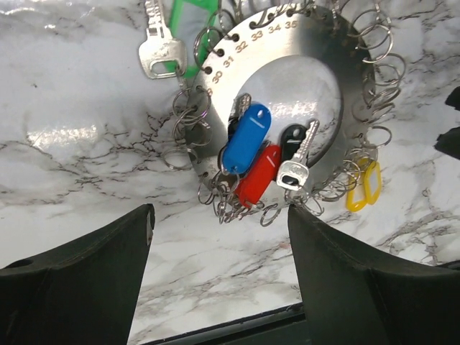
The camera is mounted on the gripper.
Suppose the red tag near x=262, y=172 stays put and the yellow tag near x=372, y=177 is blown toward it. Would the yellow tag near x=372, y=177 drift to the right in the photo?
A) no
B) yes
A)

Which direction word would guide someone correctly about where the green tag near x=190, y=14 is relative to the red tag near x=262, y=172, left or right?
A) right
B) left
B)

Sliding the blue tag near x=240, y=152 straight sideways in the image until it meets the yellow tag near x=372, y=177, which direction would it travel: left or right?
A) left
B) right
B)

